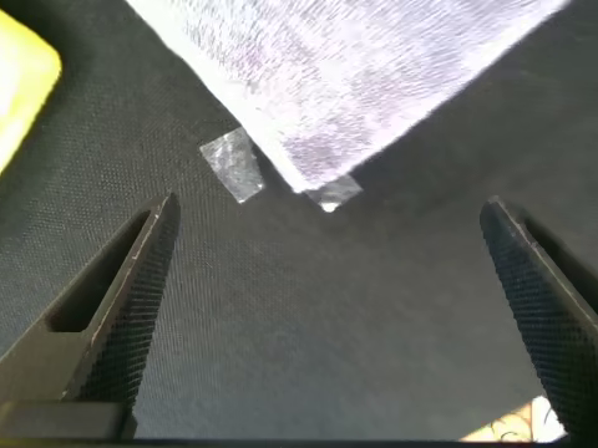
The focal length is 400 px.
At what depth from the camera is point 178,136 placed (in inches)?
6.26

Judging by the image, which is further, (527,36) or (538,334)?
(527,36)

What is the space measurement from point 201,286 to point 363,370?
9.7 cm

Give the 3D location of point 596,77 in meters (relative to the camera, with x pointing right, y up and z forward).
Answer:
(0.106, 0.052, 0.143)

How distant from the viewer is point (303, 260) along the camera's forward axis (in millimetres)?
185

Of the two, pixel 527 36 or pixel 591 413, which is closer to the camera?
pixel 591 413

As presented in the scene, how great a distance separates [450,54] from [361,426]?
0.670 feet

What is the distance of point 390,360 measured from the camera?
0.694 ft

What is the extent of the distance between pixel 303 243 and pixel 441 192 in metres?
0.062

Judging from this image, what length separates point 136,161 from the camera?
0.165 meters

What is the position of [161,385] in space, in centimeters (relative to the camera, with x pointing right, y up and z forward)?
(-7.9, -9.2, 22.8)

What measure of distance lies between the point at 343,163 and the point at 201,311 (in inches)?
4.15

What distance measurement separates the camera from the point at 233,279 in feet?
0.627

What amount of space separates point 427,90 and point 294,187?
0.196ft

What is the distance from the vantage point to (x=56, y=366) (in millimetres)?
67

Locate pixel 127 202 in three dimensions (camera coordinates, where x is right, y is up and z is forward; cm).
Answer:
(-7.4, 0.9, 17.4)

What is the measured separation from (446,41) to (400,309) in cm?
11.9

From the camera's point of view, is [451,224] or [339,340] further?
[339,340]

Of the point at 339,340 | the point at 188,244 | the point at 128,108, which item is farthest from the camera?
the point at 339,340

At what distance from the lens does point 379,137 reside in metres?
0.149

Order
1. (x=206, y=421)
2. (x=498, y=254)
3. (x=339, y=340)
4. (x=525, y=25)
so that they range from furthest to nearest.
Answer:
(x=206, y=421), (x=339, y=340), (x=525, y=25), (x=498, y=254)

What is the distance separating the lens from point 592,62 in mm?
141

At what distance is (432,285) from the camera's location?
0.189m
